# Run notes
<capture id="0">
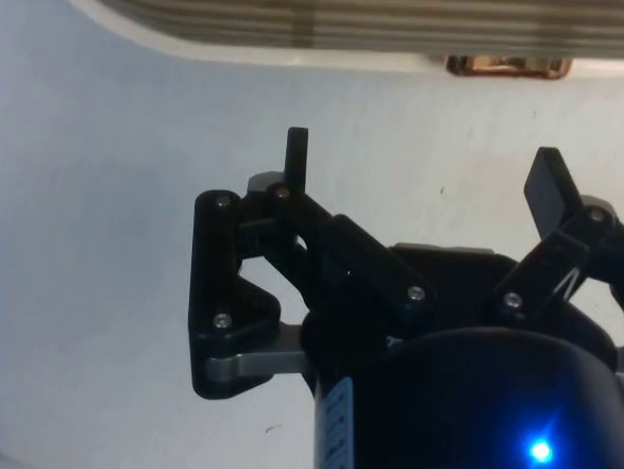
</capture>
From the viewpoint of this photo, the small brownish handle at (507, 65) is 37.2 centimetres away.
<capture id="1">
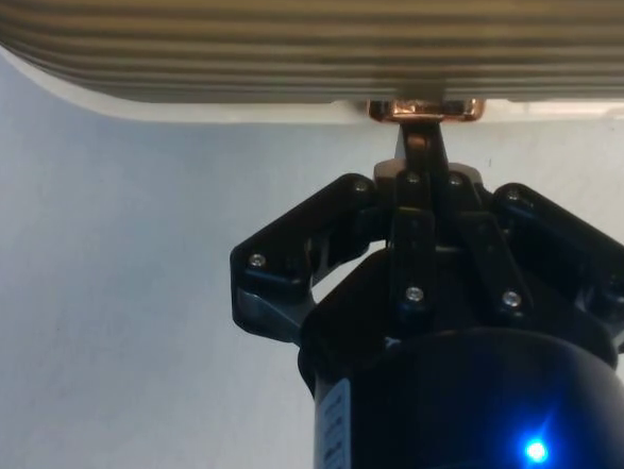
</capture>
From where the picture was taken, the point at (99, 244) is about 43.8 centimetres away.
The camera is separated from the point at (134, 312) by 45.9 centimetres.
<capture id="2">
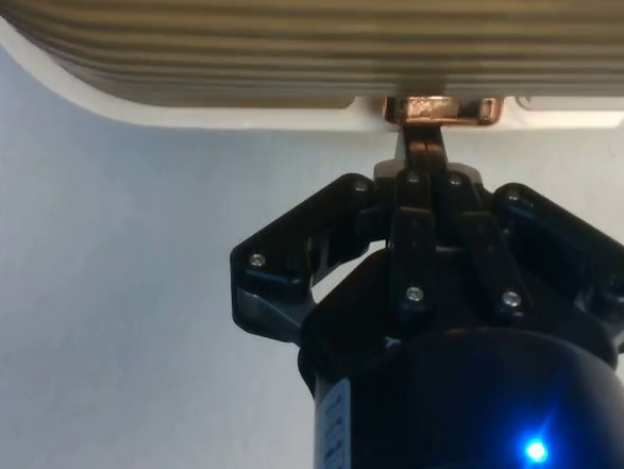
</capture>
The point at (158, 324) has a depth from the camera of 45.7 centimetres.
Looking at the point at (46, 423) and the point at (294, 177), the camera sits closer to the point at (294, 177).
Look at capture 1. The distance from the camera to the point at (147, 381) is 48.4 centimetres.
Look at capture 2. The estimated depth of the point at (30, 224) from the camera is 43.2 centimetres.
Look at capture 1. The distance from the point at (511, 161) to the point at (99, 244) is 27.6 centimetres.
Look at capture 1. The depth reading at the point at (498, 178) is 41.3 centimetres.
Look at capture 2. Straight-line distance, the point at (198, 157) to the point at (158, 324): 12.6 centimetres.
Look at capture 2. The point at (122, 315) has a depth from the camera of 45.5 centimetres.
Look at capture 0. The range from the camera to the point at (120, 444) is 54.3 centimetres.
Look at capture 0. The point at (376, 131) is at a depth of 40.2 centimetres.
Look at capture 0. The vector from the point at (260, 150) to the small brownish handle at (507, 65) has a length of 15.5 centimetres.
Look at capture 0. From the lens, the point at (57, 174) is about 42.2 centimetres away.
